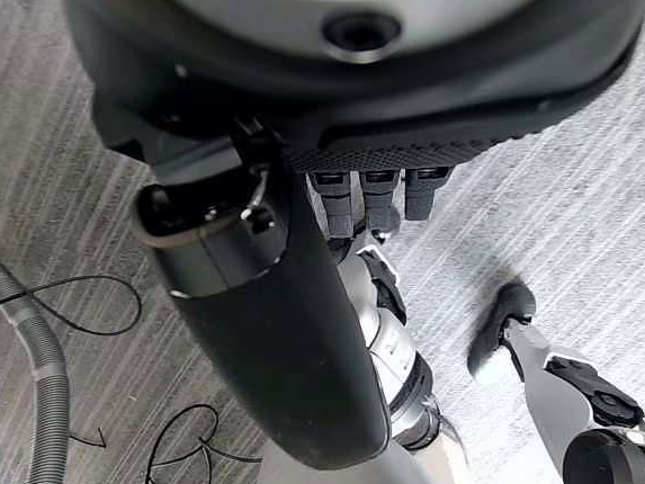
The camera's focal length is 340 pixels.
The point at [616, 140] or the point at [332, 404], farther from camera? The point at [616, 140].
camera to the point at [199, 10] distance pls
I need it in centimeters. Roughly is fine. 5 centimeters.
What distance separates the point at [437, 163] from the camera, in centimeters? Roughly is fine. 8 centimeters.
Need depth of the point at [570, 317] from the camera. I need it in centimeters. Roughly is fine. 58 centimeters.
